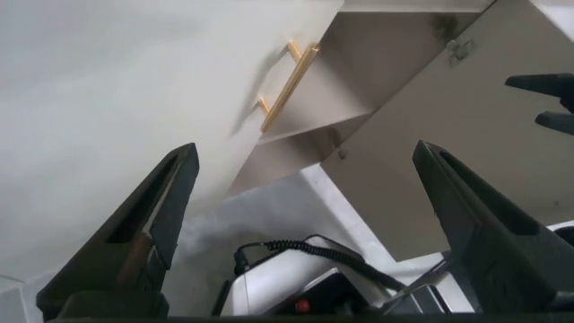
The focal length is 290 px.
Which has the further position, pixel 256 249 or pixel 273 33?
pixel 256 249

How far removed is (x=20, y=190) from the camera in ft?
1.050

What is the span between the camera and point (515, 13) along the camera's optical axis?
482 mm

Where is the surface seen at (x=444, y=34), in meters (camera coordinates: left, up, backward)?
(-0.314, 0.261, -0.578)

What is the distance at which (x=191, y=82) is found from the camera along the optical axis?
315mm

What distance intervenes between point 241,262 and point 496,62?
62.4cm

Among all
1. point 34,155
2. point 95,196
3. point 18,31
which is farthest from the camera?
point 95,196

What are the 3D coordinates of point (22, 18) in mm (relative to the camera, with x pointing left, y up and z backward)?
(159, 89, -174)

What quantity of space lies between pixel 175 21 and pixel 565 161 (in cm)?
63.7

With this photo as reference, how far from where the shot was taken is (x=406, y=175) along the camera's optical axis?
75.4 centimetres

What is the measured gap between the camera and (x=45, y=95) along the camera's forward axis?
0.230 meters

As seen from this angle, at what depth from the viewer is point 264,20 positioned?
28.9 centimetres

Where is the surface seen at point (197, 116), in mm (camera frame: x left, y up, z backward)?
(118, 65, -386)

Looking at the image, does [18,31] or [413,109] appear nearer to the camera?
[18,31]

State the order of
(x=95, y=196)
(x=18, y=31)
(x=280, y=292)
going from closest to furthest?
1. (x=18, y=31)
2. (x=95, y=196)
3. (x=280, y=292)

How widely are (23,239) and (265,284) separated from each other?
40.7 centimetres

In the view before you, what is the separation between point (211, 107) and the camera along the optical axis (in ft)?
1.260

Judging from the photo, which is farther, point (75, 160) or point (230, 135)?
point (230, 135)

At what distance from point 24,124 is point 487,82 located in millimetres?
680

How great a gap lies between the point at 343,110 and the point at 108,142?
1.572 ft

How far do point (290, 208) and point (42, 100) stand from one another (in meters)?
0.711

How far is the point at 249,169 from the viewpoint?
0.820 meters

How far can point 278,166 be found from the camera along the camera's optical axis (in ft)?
2.857
